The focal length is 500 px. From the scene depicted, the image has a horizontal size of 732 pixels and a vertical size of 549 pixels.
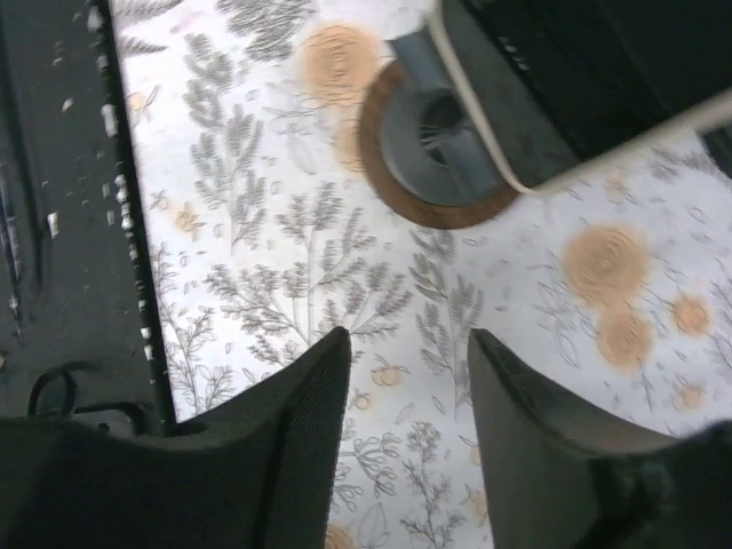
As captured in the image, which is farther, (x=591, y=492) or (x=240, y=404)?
(x=240, y=404)

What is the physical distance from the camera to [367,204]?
25.7 centimetres

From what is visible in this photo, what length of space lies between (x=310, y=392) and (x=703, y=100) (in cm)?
9.8

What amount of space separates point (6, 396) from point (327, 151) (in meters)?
0.206

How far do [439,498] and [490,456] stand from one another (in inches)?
6.62

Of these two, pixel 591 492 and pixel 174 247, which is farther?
pixel 174 247

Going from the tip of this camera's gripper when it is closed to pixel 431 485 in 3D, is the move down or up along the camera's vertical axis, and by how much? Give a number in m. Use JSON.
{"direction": "down", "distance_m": 0.094}

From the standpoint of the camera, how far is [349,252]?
0.848 feet

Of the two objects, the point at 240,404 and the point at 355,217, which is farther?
the point at 355,217

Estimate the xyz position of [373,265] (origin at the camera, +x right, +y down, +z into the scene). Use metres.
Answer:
(0.004, -0.004, 0.258)

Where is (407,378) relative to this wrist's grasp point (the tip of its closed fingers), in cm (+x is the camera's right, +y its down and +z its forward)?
(0.9, 3.5, 11.2)

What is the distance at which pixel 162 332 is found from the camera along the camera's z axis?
26.6cm

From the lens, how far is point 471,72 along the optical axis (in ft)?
0.512

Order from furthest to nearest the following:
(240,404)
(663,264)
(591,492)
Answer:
(663,264)
(240,404)
(591,492)

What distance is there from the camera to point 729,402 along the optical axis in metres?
0.252

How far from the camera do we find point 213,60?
0.256m

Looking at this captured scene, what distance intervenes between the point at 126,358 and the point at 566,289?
0.233 meters

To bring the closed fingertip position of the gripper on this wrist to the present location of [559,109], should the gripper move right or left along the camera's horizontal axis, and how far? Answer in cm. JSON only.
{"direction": "right", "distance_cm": 4.0}

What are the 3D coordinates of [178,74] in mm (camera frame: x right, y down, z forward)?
(-93, -100, 258)

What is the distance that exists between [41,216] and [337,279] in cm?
15.2

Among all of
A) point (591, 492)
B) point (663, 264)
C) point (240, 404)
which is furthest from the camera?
point (663, 264)

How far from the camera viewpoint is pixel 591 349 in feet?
0.836

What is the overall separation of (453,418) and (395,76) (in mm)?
181

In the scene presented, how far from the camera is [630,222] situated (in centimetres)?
25.0

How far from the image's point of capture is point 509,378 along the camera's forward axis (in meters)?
0.099

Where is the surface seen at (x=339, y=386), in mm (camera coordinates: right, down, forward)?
(-7, 30, 134)

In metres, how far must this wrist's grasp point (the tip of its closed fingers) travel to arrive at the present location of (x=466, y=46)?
0.094
